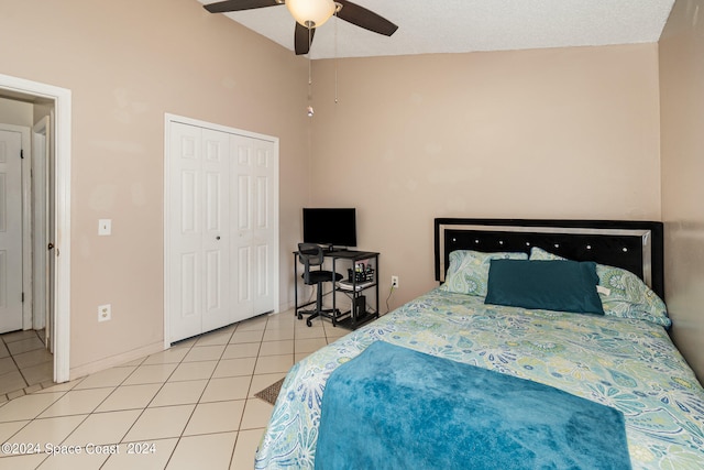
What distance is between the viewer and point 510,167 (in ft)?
10.3

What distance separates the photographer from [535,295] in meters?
2.38

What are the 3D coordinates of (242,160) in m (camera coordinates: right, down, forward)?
(-1.15, -0.79, 3.66)

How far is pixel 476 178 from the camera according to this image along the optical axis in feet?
10.8

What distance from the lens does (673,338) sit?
2131 millimetres

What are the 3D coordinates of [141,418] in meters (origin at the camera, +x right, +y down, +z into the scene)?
(-1.23, 1.08, 2.04)

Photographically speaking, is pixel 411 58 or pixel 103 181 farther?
pixel 411 58

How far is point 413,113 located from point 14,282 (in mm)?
4323

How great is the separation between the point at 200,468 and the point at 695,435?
1.91m

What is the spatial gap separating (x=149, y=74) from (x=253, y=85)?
3.56 ft

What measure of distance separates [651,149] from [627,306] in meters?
1.25

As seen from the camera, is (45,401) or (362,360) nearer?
(362,360)

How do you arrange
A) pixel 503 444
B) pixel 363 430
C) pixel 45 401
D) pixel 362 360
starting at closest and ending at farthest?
pixel 503 444 → pixel 363 430 → pixel 362 360 → pixel 45 401

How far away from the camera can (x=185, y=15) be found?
308 cm

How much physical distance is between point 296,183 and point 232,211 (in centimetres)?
96

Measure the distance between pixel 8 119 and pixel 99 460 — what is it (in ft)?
11.3

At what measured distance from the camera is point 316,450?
1.31 m

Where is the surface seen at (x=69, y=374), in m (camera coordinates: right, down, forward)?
(-2.00, 0.99, 2.47)

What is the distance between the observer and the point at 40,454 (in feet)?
5.72

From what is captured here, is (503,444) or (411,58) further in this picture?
(411,58)

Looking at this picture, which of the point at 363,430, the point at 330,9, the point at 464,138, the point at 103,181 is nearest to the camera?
the point at 363,430

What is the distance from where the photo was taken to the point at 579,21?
248 cm

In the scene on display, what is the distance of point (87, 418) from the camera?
6.68ft
